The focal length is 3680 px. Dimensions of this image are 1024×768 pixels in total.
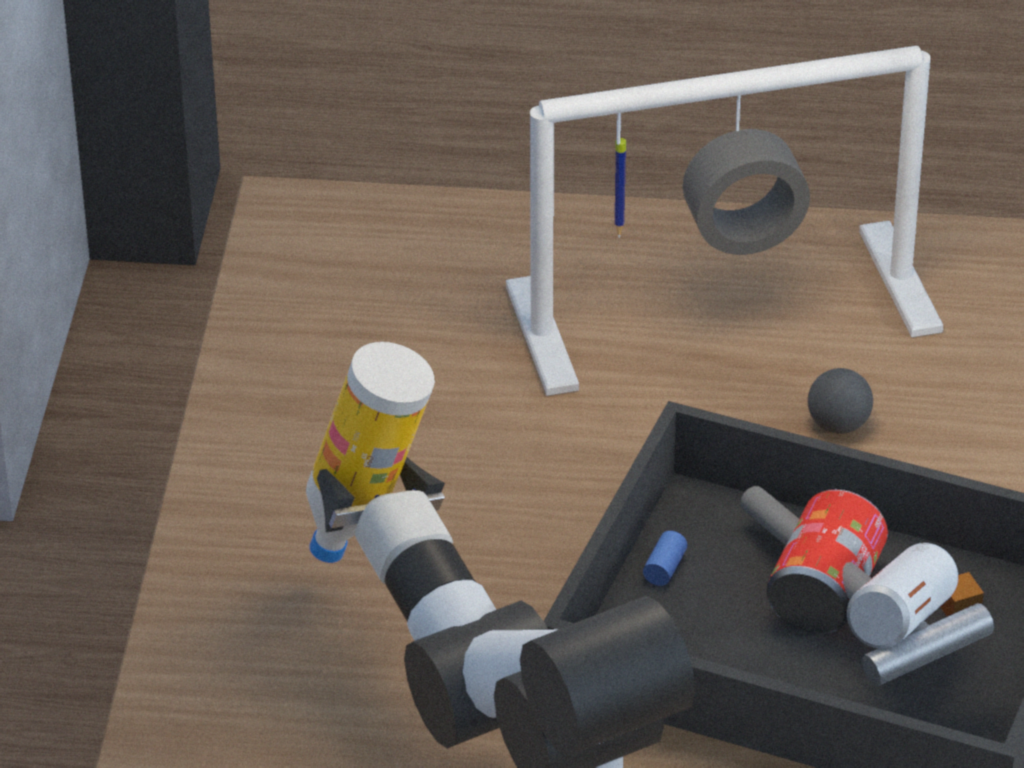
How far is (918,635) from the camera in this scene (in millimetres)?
2971

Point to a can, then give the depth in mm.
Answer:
(902, 595), 2951 mm

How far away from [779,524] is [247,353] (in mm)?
552

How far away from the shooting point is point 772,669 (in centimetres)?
307.0

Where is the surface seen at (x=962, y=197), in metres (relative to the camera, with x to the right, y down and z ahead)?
(0.565, -0.234, 4.618)

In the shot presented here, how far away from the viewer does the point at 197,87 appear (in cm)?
445.1

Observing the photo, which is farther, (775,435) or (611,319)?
(611,319)

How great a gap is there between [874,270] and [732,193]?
3.812ft

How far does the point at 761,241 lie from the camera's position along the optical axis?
3322mm

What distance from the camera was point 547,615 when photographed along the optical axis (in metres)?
3.02

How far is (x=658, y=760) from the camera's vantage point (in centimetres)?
299.7

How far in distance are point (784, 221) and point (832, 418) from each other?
18.8cm

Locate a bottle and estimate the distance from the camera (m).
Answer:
(369, 433), 2.984 m

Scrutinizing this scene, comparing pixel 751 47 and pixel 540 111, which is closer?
pixel 540 111

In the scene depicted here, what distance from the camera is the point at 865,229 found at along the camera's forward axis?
3.50 m

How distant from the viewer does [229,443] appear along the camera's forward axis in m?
3.29

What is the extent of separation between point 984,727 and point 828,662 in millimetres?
144

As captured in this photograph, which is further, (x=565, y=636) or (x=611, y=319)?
(x=611, y=319)

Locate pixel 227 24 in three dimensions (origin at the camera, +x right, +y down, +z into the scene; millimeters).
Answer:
(-379, -479, 4910)
